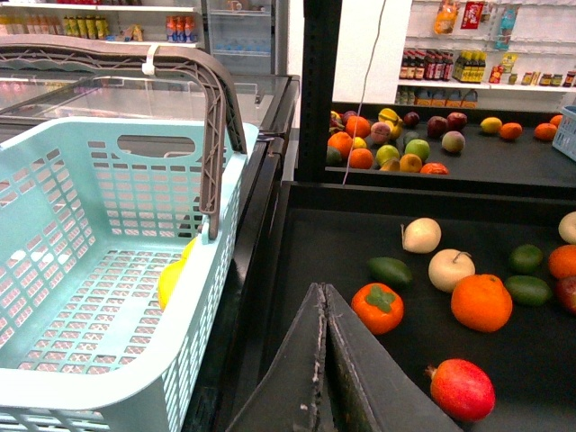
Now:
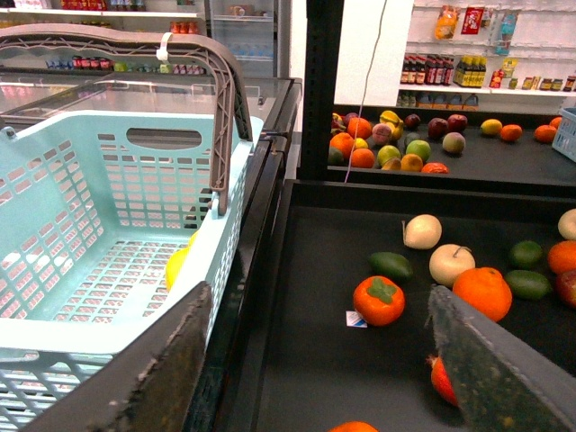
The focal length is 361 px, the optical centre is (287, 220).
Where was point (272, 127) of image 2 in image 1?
[269, 127]
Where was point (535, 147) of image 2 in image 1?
[536, 145]
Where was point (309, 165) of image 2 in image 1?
[306, 166]
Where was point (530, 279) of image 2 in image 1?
[531, 285]
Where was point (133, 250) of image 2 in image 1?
[126, 260]
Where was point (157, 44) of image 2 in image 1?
[143, 57]
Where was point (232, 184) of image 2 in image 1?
[224, 204]
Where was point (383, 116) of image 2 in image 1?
[382, 114]
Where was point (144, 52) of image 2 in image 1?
[129, 66]
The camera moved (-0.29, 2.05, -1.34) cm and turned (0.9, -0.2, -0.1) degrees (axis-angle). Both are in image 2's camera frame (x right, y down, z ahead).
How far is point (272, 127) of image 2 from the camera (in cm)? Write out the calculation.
In image 1: (269, 127)
Lens distortion: small
Corrected for the turn = (269, 127) rotated by (-0.9, 0.2, 0.1) degrees = (270, 133)
Shift in y = 133 - 127 = 6 px, too small to triangulate
Depth by eye ≈ 104.5 cm
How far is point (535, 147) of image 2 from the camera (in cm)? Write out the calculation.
In image 1: (536, 145)
Lens distortion: small
Corrected for the turn = (536, 145) rotated by (-0.9, 0.2, 0.1) degrees = (537, 151)
Shift in y = 151 - 147 = 4 px, too small to triangulate
Depth by eye ≈ 144.0 cm
